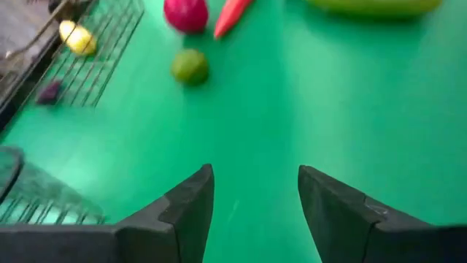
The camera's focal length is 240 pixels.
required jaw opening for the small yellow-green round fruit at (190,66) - 2 inches
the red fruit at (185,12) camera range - 14 inches
